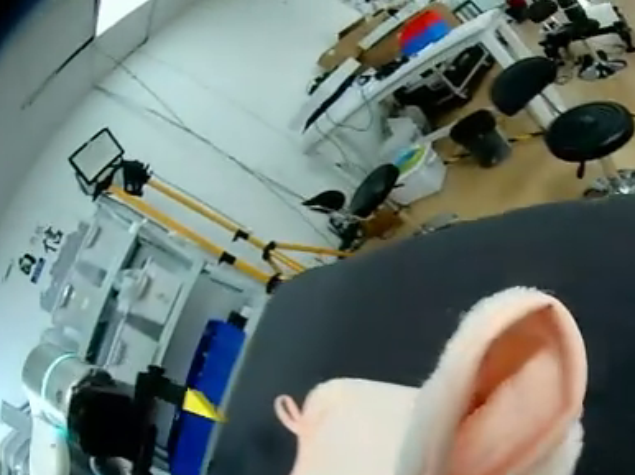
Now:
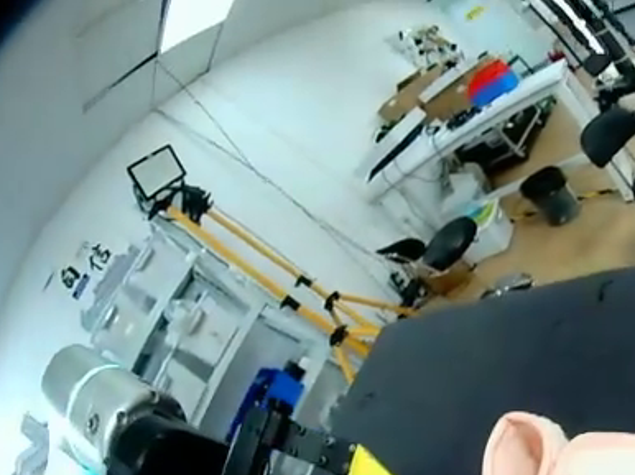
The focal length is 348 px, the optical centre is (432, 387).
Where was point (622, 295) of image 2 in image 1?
[413, 260]
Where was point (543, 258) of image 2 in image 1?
[472, 198]
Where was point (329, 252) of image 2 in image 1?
[267, 202]
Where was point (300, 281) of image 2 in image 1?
[237, 236]
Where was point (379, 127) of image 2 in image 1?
[314, 78]
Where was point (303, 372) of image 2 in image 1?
[245, 320]
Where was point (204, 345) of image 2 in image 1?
[153, 307]
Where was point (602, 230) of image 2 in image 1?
[531, 171]
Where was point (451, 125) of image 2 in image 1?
[379, 75]
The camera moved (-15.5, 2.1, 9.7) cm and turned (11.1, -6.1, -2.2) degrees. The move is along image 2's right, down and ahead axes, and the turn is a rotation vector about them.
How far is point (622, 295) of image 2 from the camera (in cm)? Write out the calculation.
Match in image 1: (413, 260)
Lens distortion: too large to triangulate
Depth ≈ 28.1 cm
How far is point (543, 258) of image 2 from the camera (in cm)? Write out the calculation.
Match in image 1: (472, 198)
Lens distortion: too large to triangulate
Depth ≈ 155.3 cm
